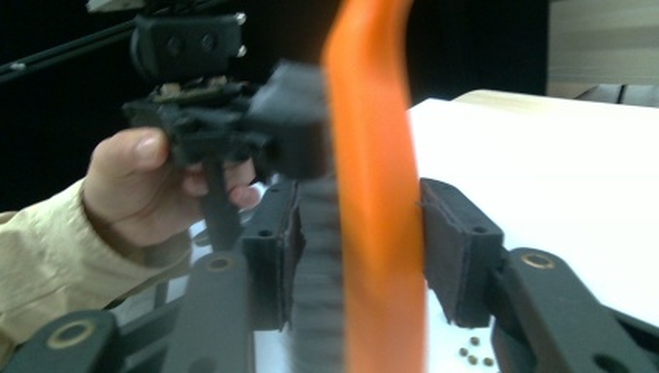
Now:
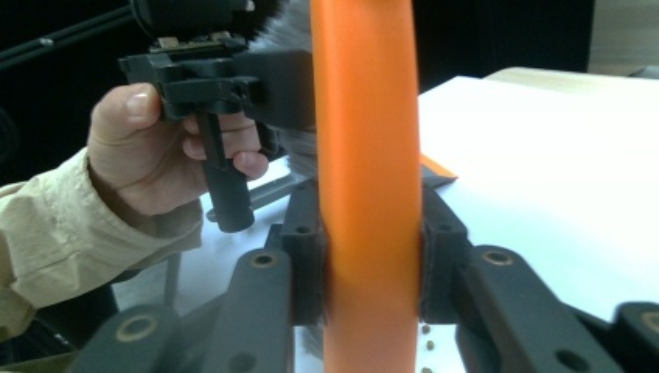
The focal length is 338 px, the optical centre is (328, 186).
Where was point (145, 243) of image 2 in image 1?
[136, 273]
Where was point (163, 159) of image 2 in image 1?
[159, 191]
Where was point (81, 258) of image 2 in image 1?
[70, 291]
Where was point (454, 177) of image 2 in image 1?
hidden
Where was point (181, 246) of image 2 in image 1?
[170, 274]
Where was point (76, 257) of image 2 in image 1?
[65, 289]
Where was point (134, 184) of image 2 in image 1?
[130, 217]
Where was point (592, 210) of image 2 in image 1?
[550, 224]
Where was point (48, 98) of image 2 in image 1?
[21, 122]
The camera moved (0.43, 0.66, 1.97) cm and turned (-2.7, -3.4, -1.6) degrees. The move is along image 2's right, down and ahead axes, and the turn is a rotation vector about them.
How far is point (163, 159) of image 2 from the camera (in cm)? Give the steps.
Same point in image 1: (159, 191)
Lens distortion: small
Corrected for the turn = (159, 191) rotated by (2.7, 3.4, 1.6) degrees = (183, 171)
Disparity in x = 183 − 163 = 20 px
Pixels from centre = 183 − 328 = -145 px
Depth = (focal length × move right − pixels from centre × move ahead) / disparity = (338 × 0.43 − (-145) × 1.97) / 20 = (145.34 − (-285.65)) / 20 = 430.99 / 20 = 21.5 cm
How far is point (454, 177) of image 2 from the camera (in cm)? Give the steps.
Same point in image 1: hidden, so can't triangulate
Depth ≈ 33.3 cm
